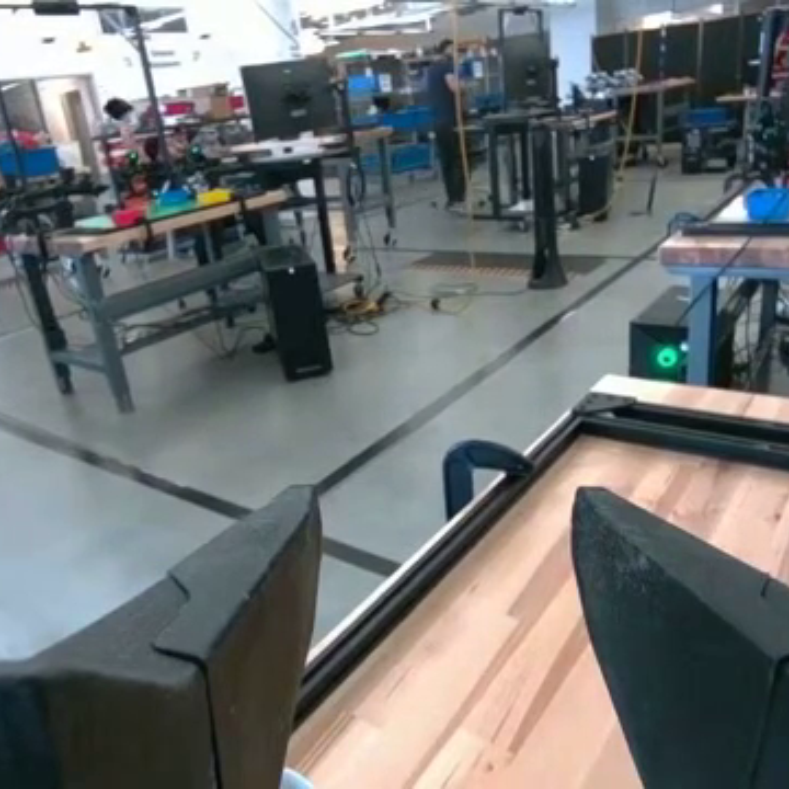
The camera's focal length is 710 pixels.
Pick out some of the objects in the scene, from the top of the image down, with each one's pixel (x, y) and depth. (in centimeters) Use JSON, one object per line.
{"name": "black computer monitor", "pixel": [527, 69], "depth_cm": 562.3}
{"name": "black computer monitor", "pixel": [283, 99], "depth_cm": 440.0}
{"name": "blue plastic bin", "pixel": [698, 117], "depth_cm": 595.3}
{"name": "blue plastic bin", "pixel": [408, 156], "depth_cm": 622.4}
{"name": "black computer tower", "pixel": [294, 296], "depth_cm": 349.6}
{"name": "black computer tower", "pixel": [658, 336], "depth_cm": 222.7}

